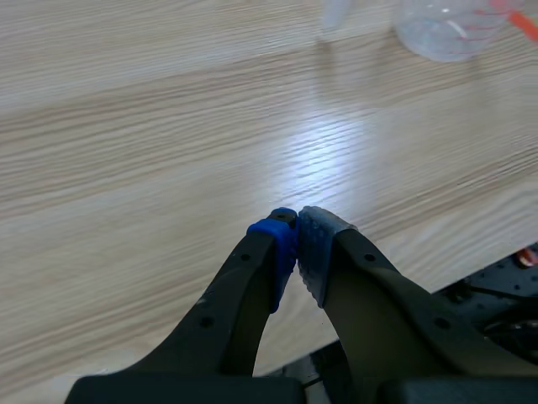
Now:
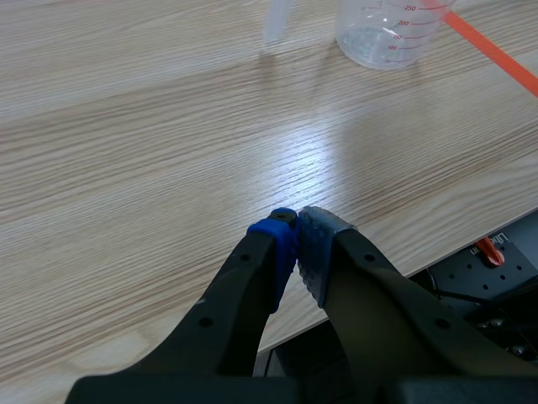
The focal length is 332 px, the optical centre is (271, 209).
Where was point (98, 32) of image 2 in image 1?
[152, 11]
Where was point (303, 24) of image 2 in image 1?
[358, 11]
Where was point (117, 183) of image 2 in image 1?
[179, 166]
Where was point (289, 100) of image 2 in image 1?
[347, 89]
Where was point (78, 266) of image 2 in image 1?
[145, 246]
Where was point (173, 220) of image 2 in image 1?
[236, 205]
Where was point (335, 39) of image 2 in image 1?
[393, 28]
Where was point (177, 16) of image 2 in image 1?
out of view
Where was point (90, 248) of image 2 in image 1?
[156, 229]
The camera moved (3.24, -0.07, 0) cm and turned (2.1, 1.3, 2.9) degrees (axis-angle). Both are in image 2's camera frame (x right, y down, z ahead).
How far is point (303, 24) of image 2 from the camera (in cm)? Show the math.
In image 1: (358, 11)
Lens distortion: small
Without the rotation = (358, 11) rotated by (-2.1, -1.3, -2.9) degrees = (339, 24)
Disparity in x = 339 - 303 = 36 px
Pixels from centre = 339 - 271 = 68 px
Depth = (focal length * move right - pixels from centre * move ahead) / disparity = (332 * 3.24 - 68 * 0) / 36 = (1075.68 - 0) / 36 = 1075.68 / 36 = 29.9 cm
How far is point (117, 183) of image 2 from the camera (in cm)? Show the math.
In image 1: (179, 166)
Lens distortion: small
Without the rotation = (179, 166) rotated by (-2.1, -1.3, -2.9) degrees = (169, 183)
Disparity in x = 169 - 117 = 52 px
Pixels from centre = 169 - 271 = -102 px
Depth = (focal length * move right - pixels from centre * move ahead) / disparity = (332 * 3.24 - (-102) * 0) / 52 = (1075.68 - 0) / 52 = 1075.68 / 52 = 20.7 cm
